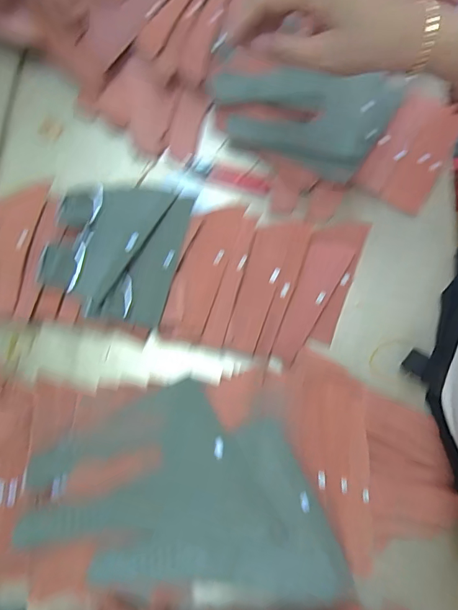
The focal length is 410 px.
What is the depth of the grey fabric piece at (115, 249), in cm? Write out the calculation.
Edges: (129, 186), (93, 318)
True size ≈ 14.0 cm
Apparent size = √((129 - 93)² + (318 - 186)²) = 137 px
Depth = focal length × true size / apparent size = 410 × 14.0 / 137 = 41.9 cm
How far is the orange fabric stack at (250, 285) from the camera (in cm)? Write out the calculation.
Edges: (179, 261), (345, 299)
True size ≈ 17.9 cm
Apparent size = √((345 - 179)² + (299 - 261)²) = 170 px
Depth = focal length × true size / apparent size = 410 × 17.9 / 170 = 43.2 cm
